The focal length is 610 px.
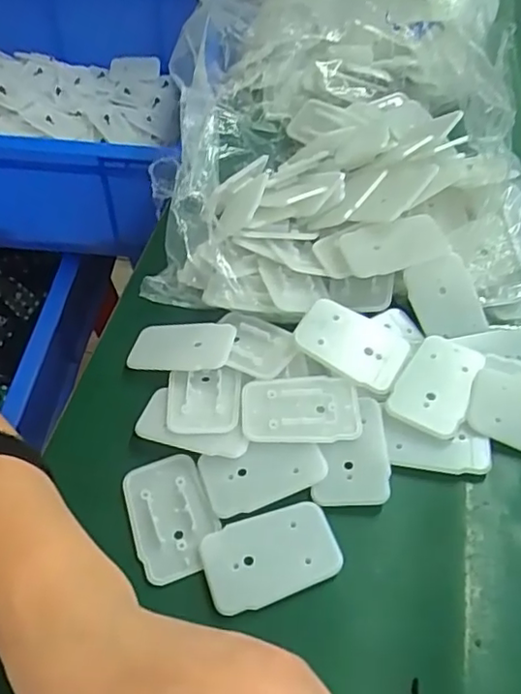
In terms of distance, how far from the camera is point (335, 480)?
338 mm

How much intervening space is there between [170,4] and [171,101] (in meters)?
0.11

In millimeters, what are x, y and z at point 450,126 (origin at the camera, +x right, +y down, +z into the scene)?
(133, -155, 427)

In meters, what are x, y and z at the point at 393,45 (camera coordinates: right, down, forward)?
(0.114, -0.257, 0.519)

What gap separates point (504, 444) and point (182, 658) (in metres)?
0.24

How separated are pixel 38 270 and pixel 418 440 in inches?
20.89

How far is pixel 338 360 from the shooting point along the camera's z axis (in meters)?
0.37

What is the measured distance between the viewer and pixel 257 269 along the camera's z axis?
0.43 metres

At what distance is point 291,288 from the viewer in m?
0.41

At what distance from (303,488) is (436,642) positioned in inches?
3.86

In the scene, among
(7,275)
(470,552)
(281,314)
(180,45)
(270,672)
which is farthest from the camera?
(7,275)

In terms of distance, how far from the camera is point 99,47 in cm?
81.4

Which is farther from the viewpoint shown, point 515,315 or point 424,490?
point 515,315

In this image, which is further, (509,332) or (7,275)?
(7,275)

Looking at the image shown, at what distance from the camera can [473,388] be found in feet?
1.17

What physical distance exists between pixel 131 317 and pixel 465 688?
0.29m

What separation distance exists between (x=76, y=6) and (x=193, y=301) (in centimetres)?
53.5

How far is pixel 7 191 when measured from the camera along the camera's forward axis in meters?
0.58

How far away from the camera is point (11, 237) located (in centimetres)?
63.2

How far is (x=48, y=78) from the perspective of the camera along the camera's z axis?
748mm

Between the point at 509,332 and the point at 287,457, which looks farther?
the point at 509,332

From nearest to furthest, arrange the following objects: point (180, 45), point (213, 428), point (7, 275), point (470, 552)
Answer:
point (470, 552)
point (213, 428)
point (180, 45)
point (7, 275)

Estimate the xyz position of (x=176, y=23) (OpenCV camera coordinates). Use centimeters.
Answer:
(-10.4, -40.3, 75.6)
